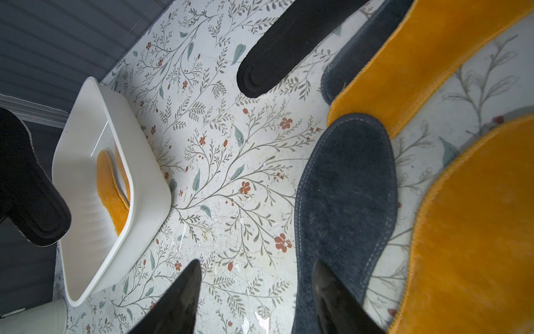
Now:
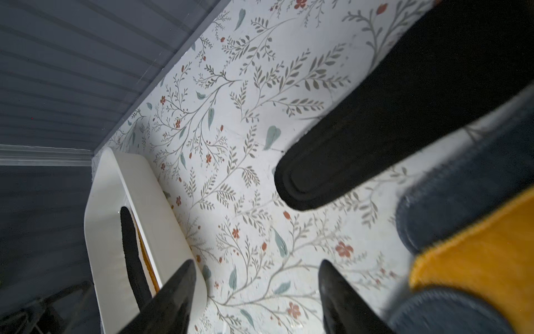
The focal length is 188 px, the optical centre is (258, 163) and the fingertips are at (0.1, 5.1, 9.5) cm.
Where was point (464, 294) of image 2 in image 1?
[357, 114]
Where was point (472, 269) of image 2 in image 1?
[362, 94]
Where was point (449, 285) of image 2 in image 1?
[349, 112]
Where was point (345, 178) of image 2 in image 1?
[288, 64]
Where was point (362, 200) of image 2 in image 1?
[300, 82]
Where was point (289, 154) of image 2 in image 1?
[249, 58]
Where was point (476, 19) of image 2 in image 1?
out of view
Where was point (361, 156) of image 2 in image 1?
[299, 45]
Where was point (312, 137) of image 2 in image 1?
[266, 40]
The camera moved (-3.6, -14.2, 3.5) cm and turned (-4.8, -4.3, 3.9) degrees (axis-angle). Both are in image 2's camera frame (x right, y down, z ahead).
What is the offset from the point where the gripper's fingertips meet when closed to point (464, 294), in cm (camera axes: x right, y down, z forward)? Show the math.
In image 1: (357, 114)
Lens distortion: small
Corrected for the turn = (357, 114) rotated by (4.8, 4.3, -3.9) degrees = (375, 86)
Disparity in y = 86 - 294 = -208 px
Pixels from centre = 86 - 163 = -77 px
Depth = (focal length · move down - pixels from centre · move ahead) / disparity = (188 · (-14.2) - (-77) · 3.5) / (-208) = (-2669.6 - (-269.5)) / (-208) = -2400.1 / (-208) = 11.5 cm
Right of the camera ≈ 12.6 cm
Down from the camera ≈ 7.5 cm
Offset = (right, down, depth) - fingertips = (12.6, 7.5, 11.5) - (0.1, 5.1, 9.5) = (12.5, 2.4, 2.0) cm
Between the fingers? no
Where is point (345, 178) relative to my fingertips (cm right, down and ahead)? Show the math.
In image 1: (288, 64)
Lens distortion: small
Corrected for the turn = (288, 64) rotated by (4.8, 4.3, -3.9) degrees = (297, 39)
Disparity in y = 39 - 178 = -139 px
Pixels from centre = 39 - 163 = -124 px
Depth = (focal length · move down - pixels from centre · move ahead) / disparity = (188 · (-14.2) - (-124) · 3.5) / (-139) = (-2669.6 - (-434)) / (-139) = -2235.6 / (-139) = 16.1 cm
Right of the camera = (x - centre x) · depth / focal length = (345 - 258) · 16.1 / 188 = 7.5 cm
Down from the camera = (y - centre y) · depth / focal length = (178 - 163) · 16.1 / 188 = 1.3 cm
Offset = (right, down, depth) - fingertips = (7.5, 1.3, 16.1) - (0.1, 5.1, 9.5) = (7.4, -3.8, 6.6) cm
Between the fingers? no
